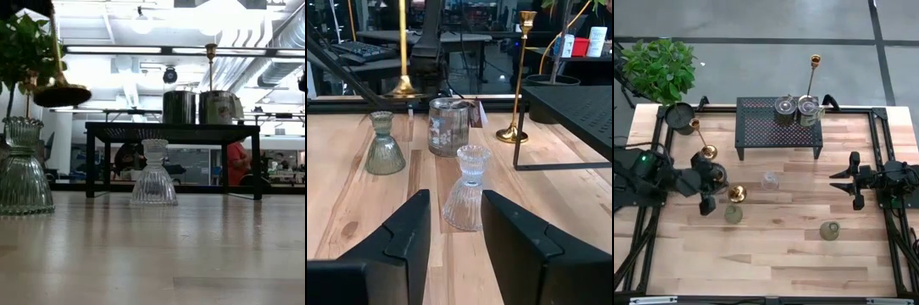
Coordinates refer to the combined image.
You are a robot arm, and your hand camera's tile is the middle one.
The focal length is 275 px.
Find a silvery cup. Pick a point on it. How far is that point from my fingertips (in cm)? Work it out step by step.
Where the fingertips would meet: pixel (459, 199), depth ~ 10.9 cm
Silvery cup: pixel (448, 127), depth ~ 48.6 cm
Ahead = object depth - fingertip depth = 48.6 - 10.9 = 37.7 cm
Right of the fingertips ~ 1.7 cm
Down from the fingertips ~ -6.4 cm
Distance = sqrt(ahead**2 + right**2 + down**2) = sqrt(37.7**2 + 1.7**2 + (-6.4)**2) = 38.3 cm
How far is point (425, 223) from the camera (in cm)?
8.3
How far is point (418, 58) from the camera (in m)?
0.660
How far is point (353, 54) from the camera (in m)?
1.074
